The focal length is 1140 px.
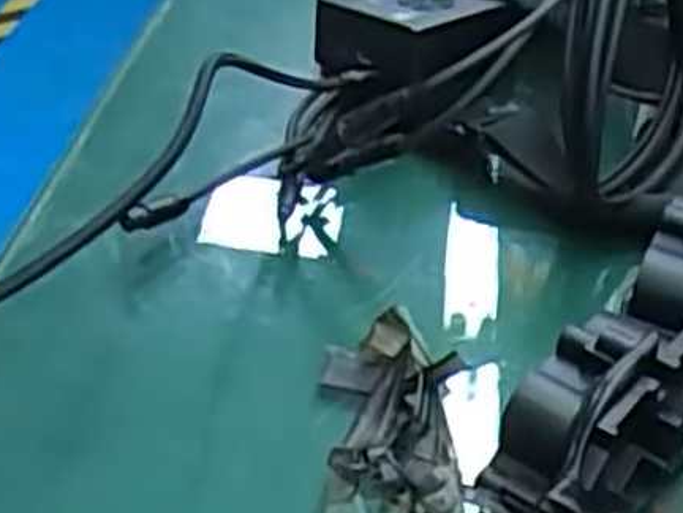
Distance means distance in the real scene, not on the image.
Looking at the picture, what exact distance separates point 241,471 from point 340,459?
36 mm

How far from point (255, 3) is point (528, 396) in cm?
38.8

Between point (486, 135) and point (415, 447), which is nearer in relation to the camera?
point (415, 447)

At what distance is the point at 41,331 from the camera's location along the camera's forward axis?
447 mm

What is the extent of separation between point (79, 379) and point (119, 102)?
0.716 ft

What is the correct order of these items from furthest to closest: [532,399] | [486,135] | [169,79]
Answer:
[169,79]
[486,135]
[532,399]

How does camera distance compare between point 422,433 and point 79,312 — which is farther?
point 79,312

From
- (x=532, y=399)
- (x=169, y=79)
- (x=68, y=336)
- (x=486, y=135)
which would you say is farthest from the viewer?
(x=169, y=79)

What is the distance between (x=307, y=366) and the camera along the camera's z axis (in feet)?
1.46

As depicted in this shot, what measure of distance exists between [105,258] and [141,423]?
0.318 ft

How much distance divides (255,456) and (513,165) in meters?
0.22

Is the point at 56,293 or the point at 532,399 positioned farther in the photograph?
the point at 56,293

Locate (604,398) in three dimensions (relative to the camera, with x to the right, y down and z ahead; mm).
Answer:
(85, 45, 361)

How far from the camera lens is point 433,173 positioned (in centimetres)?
57.0

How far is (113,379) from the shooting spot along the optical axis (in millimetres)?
430

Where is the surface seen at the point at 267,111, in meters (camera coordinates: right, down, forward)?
(-0.037, -0.074, 0.595)

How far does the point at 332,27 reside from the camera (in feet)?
2.00

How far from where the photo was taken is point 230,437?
0.41 metres

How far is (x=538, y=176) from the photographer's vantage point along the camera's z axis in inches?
21.94

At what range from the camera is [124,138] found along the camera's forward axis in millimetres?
578

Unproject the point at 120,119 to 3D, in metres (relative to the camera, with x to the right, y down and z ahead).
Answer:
(-0.111, -0.069, 0.591)

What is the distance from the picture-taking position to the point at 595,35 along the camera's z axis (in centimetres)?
48.6

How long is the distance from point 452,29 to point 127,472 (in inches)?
11.17
